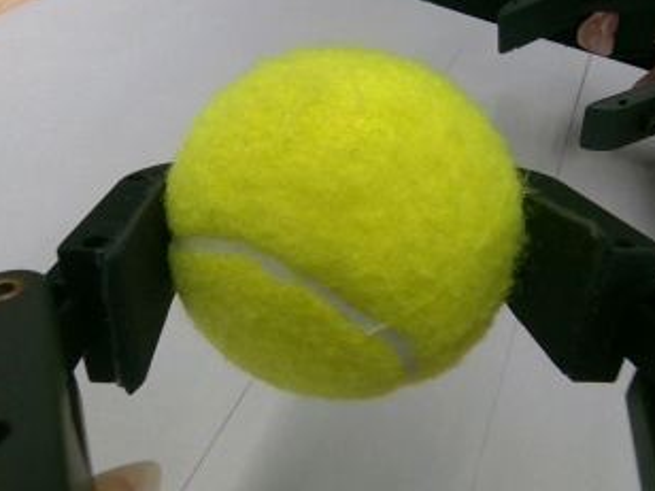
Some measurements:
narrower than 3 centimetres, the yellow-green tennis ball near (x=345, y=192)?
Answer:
no
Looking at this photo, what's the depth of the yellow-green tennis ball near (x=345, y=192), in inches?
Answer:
Maybe 2.2 inches.
